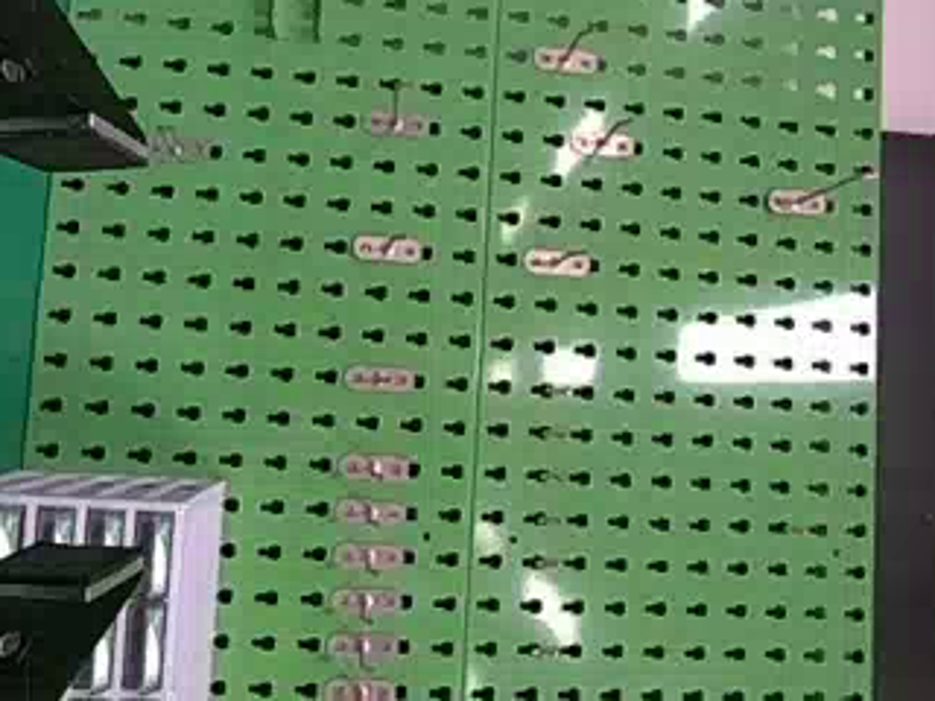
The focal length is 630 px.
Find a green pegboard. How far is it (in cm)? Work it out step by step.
Position in the image: (632, 422)
Endpoints: (39, 350), (872, 350)
Apparent span = 872 - 39 = 833 px
Real span ≈ 98.6 cm
Depth = focal length × real span / apparent span = 630 × 98.6 / 833 = 74.6 cm
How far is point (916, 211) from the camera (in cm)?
86.0
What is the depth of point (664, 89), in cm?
77.3
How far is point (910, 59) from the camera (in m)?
0.94
